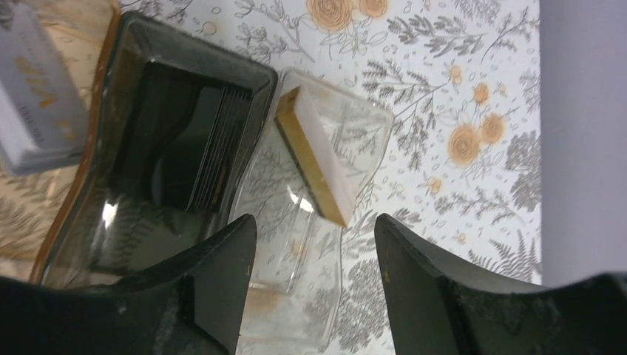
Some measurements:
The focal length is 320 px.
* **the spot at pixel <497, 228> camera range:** 34.3 centimeters
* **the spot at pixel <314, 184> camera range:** 22.2 centimeters
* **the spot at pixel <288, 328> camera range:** 26.6 centimeters
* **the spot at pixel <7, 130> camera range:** 14.4 centimeters
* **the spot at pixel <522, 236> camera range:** 35.8 centimeters
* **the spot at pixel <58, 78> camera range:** 18.7 centimeters
